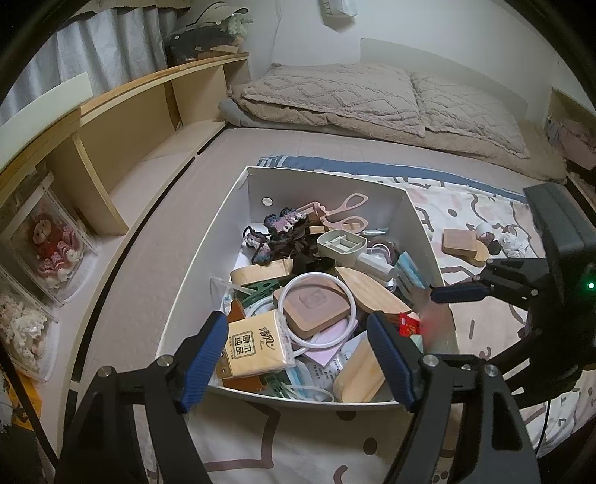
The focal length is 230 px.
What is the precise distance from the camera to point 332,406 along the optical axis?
149 mm

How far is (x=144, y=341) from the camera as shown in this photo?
271 mm

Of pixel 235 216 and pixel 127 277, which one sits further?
pixel 127 277

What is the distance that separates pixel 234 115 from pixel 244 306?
30.17 inches

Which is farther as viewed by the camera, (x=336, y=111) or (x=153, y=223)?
(x=336, y=111)

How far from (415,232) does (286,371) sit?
0.245 metres

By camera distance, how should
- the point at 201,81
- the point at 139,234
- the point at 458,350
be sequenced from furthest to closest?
the point at 201,81 > the point at 139,234 > the point at 458,350

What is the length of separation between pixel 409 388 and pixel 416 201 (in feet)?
1.628

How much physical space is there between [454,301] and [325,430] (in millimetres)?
193

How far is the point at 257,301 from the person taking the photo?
0.858 ft

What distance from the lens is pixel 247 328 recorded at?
19.7 cm

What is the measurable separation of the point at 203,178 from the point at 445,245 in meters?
0.584

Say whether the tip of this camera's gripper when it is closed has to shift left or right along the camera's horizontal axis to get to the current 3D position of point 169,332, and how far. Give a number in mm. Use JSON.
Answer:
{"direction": "left", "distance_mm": 103}

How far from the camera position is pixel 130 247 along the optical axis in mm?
396

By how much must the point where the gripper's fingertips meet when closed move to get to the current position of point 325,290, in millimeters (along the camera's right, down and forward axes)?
(33, 4, 117)

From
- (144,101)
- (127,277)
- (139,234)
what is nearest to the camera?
(127,277)

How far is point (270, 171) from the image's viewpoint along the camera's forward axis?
1.111 feet

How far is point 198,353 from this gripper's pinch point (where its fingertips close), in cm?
6.4

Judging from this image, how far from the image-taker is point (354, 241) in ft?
0.975

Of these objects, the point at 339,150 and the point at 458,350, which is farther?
the point at 339,150

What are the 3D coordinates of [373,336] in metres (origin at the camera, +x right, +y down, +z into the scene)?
(0.039, 0.040, 0.105)

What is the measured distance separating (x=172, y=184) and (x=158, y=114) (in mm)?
440

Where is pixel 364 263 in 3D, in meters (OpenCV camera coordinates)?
(0.080, 0.009, 0.258)

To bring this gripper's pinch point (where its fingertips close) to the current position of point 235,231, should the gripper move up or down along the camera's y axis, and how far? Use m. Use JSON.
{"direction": "up", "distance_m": 0.070}

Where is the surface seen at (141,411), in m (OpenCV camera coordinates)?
(-0.198, 0.200, 0.190)

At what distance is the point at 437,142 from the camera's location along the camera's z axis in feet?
2.239

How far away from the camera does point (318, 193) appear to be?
0.358 m
